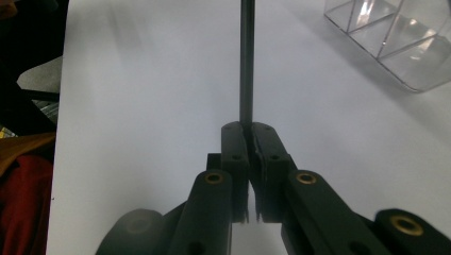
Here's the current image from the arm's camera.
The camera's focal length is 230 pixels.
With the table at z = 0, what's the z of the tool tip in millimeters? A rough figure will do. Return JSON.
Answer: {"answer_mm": 66}
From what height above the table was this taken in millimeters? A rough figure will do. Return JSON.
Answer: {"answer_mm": 164}
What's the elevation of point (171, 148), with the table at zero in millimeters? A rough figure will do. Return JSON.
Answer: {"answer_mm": 0}
